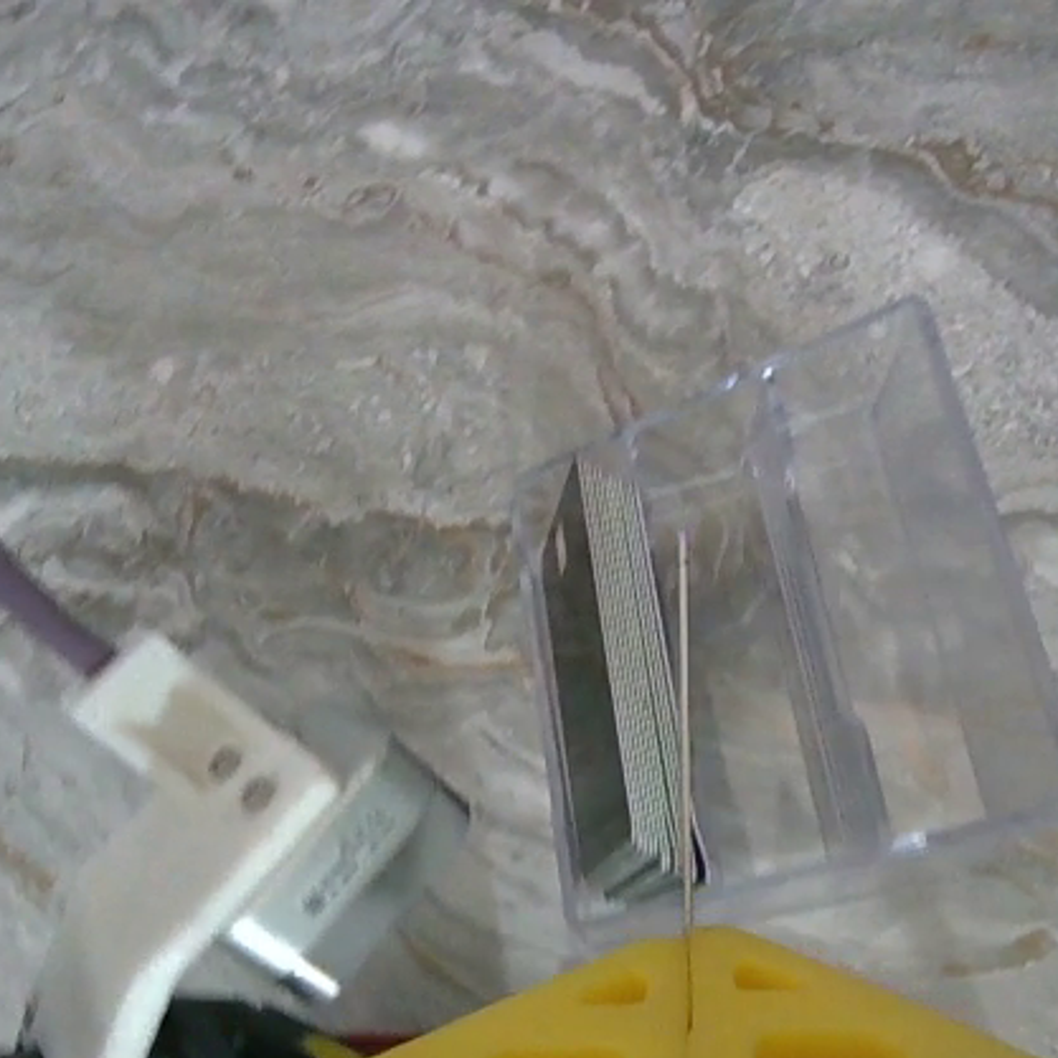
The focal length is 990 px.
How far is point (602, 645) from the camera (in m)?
0.210
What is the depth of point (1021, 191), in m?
0.265
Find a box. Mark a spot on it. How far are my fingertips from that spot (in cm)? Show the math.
Where the fingertips would meet: at (689, 985), depth ~ 9.3 cm
Box: at (874, 716), depth ~ 23.4 cm
Ahead = object depth - fingertip depth = 23.4 - 9.3 = 14.1 cm
Right of the fingertips ~ 4.5 cm
Down from the fingertips ~ -1.0 cm
Total distance = sqrt(ahead**2 + right**2 + down**2) = sqrt(14.1**2 + 4.5**2 + (-1.0)**2) = 14.8 cm
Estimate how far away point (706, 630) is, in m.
0.254
